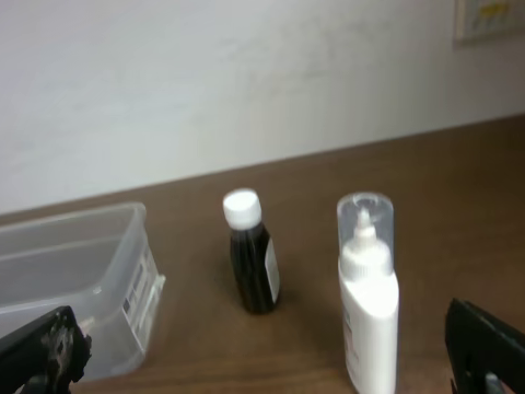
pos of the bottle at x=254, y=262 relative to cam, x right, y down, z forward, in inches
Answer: (0.2, 2.2, 11.8)
